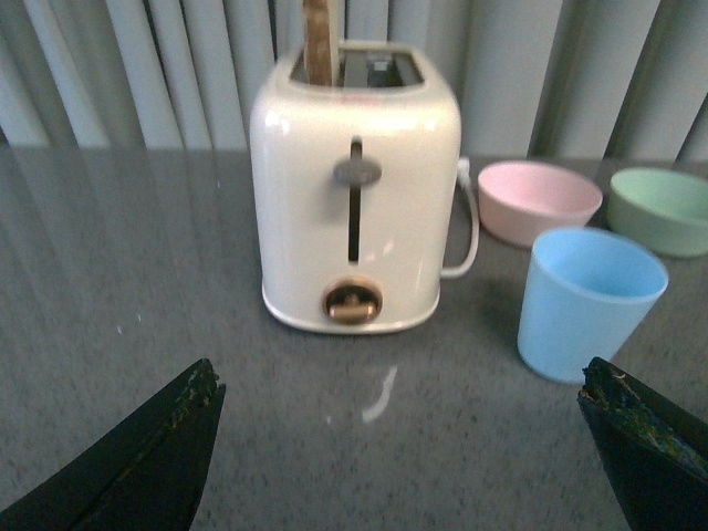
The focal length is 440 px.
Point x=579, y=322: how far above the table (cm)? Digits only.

5.8

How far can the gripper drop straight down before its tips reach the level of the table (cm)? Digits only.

14.8

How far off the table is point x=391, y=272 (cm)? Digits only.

6.4

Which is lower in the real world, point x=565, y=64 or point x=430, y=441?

point x=430, y=441

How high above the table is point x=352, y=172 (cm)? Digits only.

13.8

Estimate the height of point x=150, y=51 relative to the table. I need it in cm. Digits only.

12.2

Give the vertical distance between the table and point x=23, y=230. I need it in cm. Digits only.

0.0

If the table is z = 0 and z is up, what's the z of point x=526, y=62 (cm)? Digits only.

12.1

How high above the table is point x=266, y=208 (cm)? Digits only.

10.0

